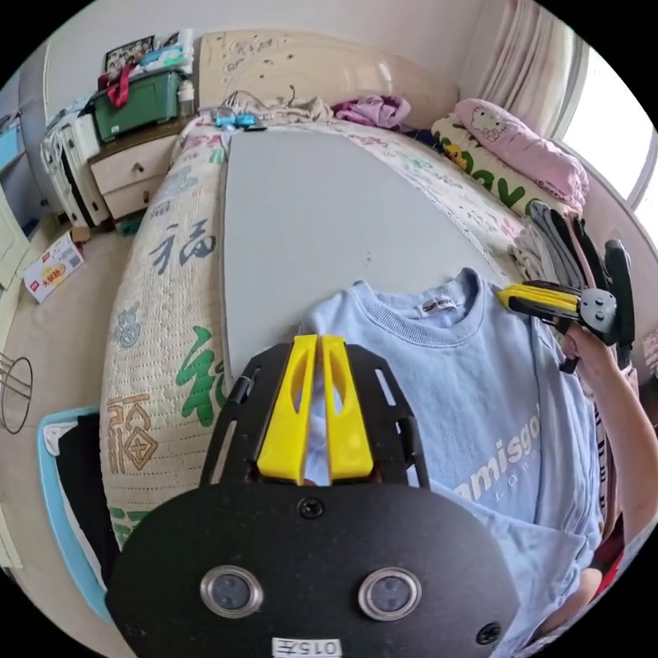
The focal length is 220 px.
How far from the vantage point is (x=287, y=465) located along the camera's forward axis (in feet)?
0.197

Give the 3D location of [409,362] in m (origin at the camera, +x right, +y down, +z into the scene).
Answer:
(0.081, 0.033, 0.215)

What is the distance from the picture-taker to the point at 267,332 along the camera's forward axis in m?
0.210

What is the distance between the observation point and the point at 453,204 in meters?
0.531

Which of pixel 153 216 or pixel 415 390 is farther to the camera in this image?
pixel 153 216

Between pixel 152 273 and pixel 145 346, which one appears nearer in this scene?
pixel 145 346

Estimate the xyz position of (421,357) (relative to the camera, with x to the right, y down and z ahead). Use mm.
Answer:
(96, 29, 220)

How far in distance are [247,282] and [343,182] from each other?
35.7cm

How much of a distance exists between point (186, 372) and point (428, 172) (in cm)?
96.8

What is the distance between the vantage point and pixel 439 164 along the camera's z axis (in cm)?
83.4

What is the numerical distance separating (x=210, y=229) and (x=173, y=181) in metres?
0.306

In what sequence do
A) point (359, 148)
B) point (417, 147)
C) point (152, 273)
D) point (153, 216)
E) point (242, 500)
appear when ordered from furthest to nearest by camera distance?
point (417, 147) → point (359, 148) → point (153, 216) → point (152, 273) → point (242, 500)

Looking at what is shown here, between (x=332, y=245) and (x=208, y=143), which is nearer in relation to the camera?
(x=332, y=245)

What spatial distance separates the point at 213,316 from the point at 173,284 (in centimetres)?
8.9

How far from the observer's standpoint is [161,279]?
0.820 ft

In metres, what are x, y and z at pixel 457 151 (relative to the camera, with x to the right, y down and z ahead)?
(0.762, -1.033, 0.937)

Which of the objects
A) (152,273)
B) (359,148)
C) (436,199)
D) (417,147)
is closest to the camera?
(152,273)

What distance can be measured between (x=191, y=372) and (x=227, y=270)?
0.124 metres

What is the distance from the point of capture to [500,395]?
214 millimetres

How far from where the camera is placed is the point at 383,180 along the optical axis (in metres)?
0.494

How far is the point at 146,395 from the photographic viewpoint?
0.173 metres

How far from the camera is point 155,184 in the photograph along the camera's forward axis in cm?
79.1

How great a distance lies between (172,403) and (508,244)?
76.9 centimetres
